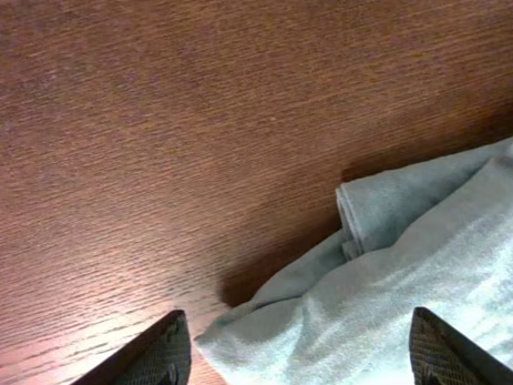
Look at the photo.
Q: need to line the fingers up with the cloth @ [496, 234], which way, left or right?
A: Right, judging by the image.
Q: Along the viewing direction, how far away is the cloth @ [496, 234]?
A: Maybe 0.129 m.
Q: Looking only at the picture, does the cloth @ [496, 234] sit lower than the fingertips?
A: No.
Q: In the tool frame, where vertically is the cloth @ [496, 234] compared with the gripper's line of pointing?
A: A correction of 0.005 m up.
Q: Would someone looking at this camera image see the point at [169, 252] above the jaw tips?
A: Yes.
